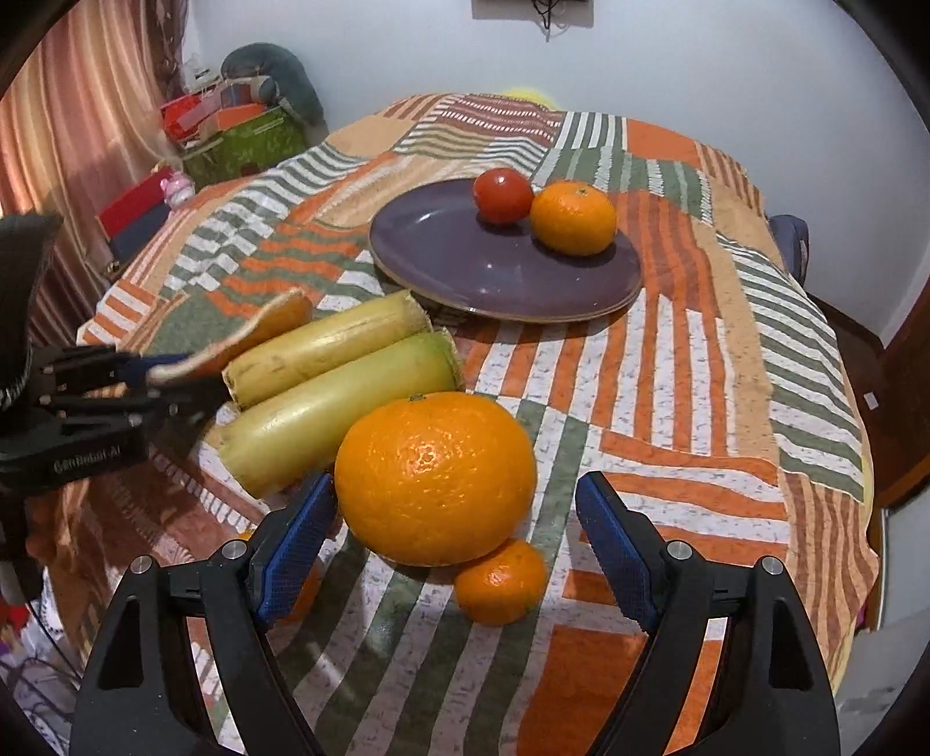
the large orange how wide
I need it in millimeters. Number only.
Answer: 63
Of the purple plate and the large orange, which is a longer way from the camera?
Answer: purple plate
